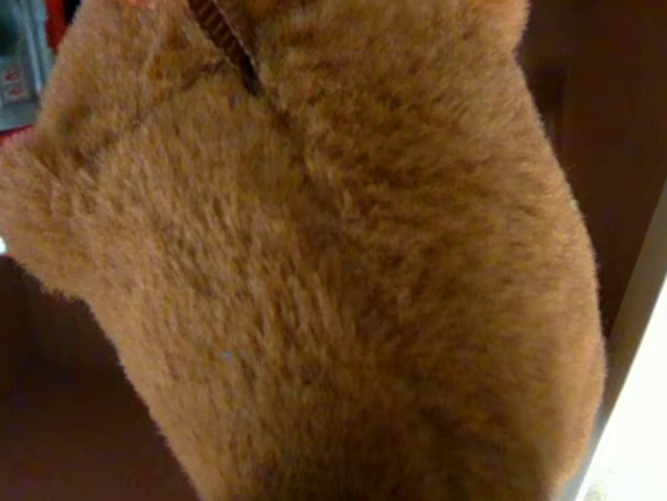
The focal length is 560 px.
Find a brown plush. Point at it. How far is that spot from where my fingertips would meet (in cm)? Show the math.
Where the fingertips would meet: pixel (363, 456), depth ~ 9.5 cm
Brown plush: pixel (310, 235), depth ~ 6.7 cm
Forward = object depth - fingertip depth = 6.7 - 9.5 = -2.8 cm
Right of the fingertips ~ -0.6 cm
Down from the fingertips ~ -3.7 cm
Straight-line distance = sqrt(forward**2 + right**2 + down**2) = sqrt((-2.8)**2 + (-0.6)**2 + (-3.7)**2) = 4.7 cm
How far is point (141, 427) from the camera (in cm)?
20.6
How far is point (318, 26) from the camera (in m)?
0.070
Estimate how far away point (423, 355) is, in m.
0.068
